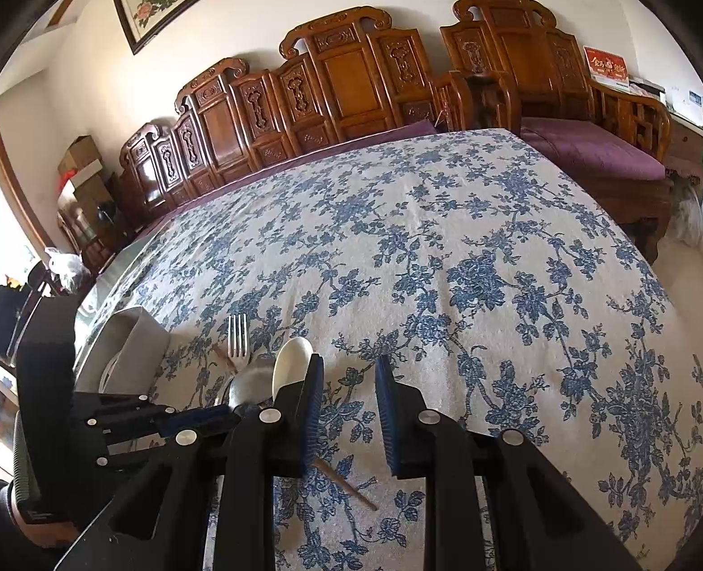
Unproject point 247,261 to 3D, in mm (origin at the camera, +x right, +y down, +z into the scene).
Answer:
(-139, -33, 352)

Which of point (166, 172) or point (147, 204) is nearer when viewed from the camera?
point (166, 172)

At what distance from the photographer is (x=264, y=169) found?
1198 millimetres

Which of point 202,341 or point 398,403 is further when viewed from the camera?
point 202,341

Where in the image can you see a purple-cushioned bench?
(589, 150)

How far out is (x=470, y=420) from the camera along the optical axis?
138mm

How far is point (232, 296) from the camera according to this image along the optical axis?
0.305 metres

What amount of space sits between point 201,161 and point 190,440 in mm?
1639

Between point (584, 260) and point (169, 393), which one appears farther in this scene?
point (169, 393)

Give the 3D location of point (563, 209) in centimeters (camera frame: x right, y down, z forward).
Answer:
(24.3, -9.0, 23.9)

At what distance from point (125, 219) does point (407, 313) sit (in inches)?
85.73

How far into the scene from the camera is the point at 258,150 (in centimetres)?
120.9

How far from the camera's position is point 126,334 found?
301 mm

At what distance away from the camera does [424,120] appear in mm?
988

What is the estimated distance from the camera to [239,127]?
1.154 m

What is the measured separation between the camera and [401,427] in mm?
73

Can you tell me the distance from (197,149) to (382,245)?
1.500 m

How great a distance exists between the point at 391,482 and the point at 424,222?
0.829 ft
